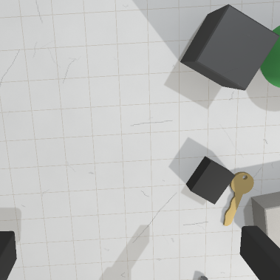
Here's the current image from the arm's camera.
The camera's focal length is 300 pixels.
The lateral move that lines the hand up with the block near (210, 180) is 7.3 cm to the right.
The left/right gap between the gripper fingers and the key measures 10.2 cm to the right.
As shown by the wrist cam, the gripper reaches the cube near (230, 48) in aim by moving up.
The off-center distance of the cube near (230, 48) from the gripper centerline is 6.9 cm to the right.
